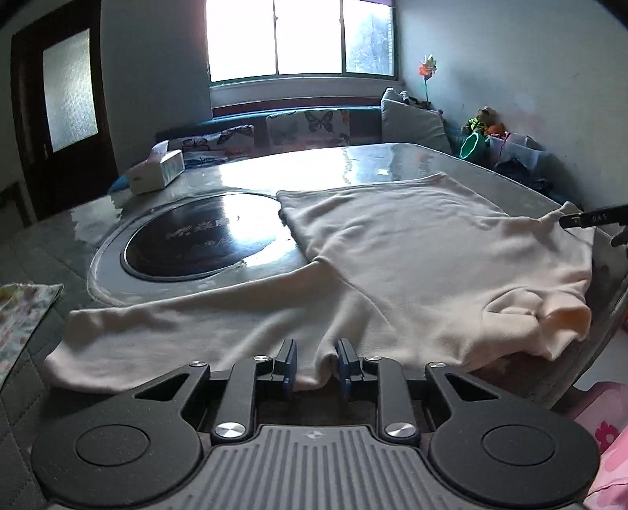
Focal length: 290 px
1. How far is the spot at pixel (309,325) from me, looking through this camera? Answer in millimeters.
Close to 194 mm.
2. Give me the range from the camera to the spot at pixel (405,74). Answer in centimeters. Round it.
Looks like 252 cm.
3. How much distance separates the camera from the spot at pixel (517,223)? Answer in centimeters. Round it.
Somewhere near 28 cm.
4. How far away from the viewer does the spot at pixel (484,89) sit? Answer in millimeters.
Close to 1748 mm.
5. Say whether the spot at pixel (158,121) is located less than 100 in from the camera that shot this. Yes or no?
Yes.
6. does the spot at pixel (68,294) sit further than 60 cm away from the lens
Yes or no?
No.
